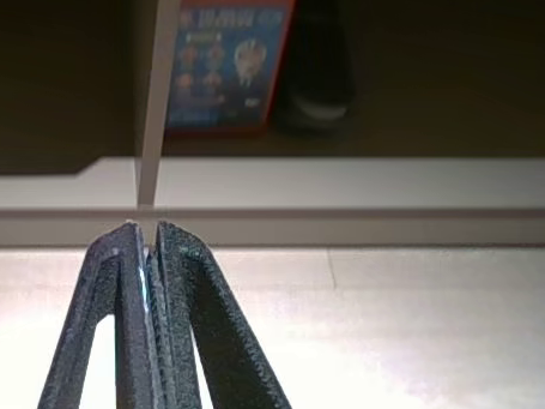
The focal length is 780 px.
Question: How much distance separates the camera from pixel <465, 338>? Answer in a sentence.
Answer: Its depth is about 92.4 cm.

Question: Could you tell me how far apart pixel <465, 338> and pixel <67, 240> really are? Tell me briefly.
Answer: Around 45.2 cm, point to point.

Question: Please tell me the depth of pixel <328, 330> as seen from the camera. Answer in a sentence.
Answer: It's roughly 89.2 cm from the lens.

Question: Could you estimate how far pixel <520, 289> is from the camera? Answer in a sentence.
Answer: It's about 98.4 cm away.

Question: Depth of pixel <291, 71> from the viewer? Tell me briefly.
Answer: Depth: 93.9 cm.

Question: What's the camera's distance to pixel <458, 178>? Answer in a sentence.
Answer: Its depth is about 97.0 cm.

